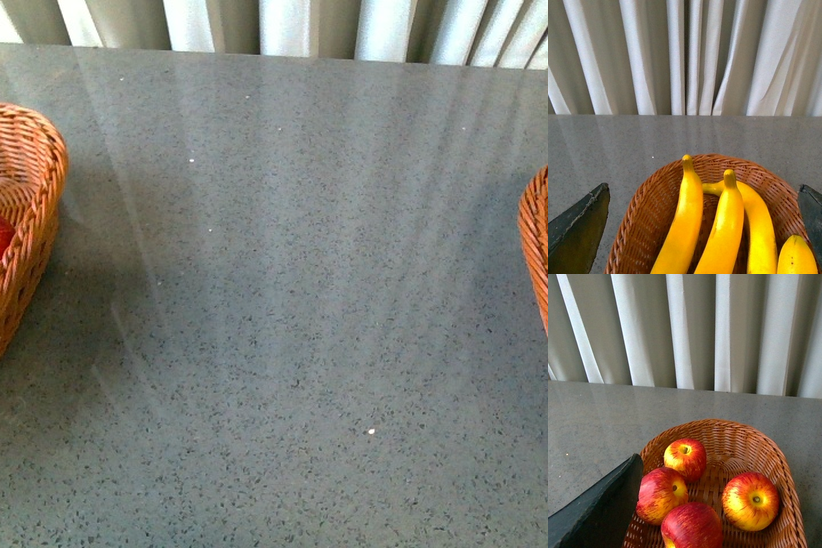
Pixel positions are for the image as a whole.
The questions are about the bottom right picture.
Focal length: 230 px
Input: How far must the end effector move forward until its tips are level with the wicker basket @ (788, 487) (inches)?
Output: 5.3 in
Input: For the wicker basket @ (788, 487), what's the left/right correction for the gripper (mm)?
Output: right by 92 mm
